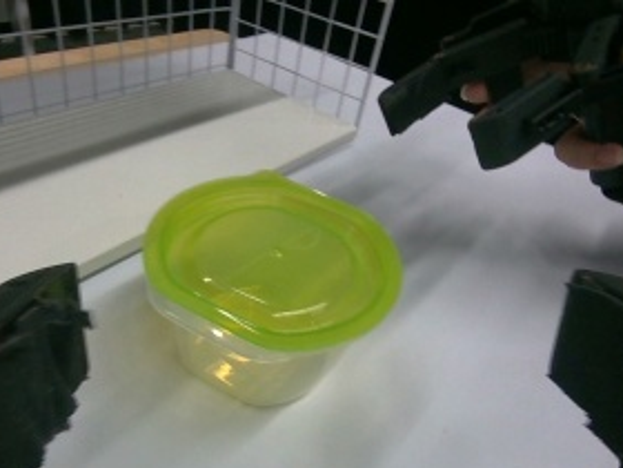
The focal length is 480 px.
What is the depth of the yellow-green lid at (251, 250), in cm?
19.9
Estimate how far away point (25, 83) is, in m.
0.412
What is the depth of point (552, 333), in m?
0.280
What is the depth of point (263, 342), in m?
0.162
